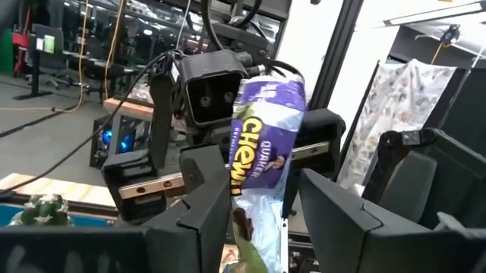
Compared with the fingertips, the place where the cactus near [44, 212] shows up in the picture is lower.
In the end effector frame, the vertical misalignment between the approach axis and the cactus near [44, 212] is 0.03m down.
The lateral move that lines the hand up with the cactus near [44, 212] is 0.12m left.
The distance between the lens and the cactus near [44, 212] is 0.13m.
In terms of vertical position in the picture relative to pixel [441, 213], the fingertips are further up.
